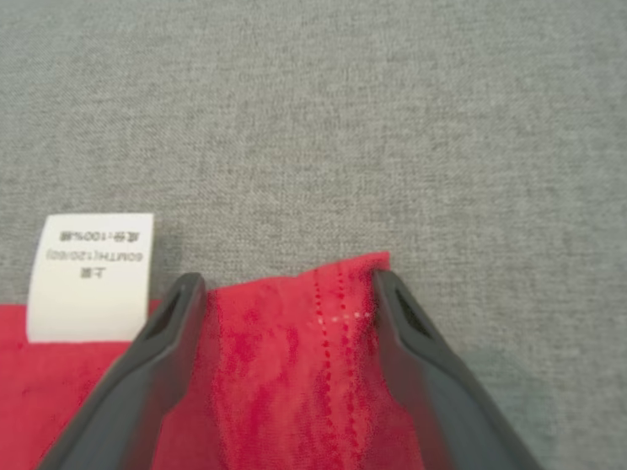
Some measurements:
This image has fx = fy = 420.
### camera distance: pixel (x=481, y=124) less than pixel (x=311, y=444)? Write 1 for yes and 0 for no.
0

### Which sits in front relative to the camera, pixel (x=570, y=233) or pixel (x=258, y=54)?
Pixel (x=570, y=233).

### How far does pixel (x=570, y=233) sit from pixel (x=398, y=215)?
4.1 cm.

